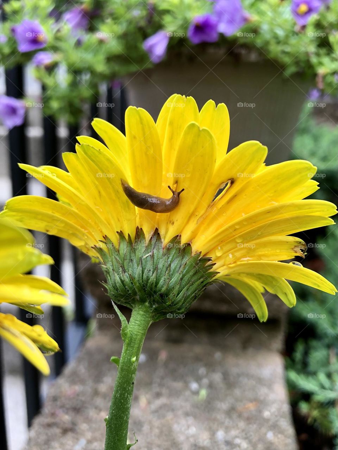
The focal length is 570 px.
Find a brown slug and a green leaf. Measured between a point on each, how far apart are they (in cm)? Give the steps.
Brown slug: pixel (151, 199), depth ≈ 15.5 cm
Green leaf: pixel (123, 323), depth ≈ 14.4 cm
Difference in the image plane ≈ 3.2 cm
Depth difference = 15.5 - 14.4 = 1.1 cm
Distance = √(difference in the image plane² + depth difference²) = √(3.2² + 1.1²) = 3.4 cm
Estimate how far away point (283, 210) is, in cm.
15.2
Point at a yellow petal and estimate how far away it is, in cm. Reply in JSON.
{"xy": [144, 160], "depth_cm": 15.7}
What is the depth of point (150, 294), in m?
0.15
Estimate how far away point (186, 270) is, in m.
0.16
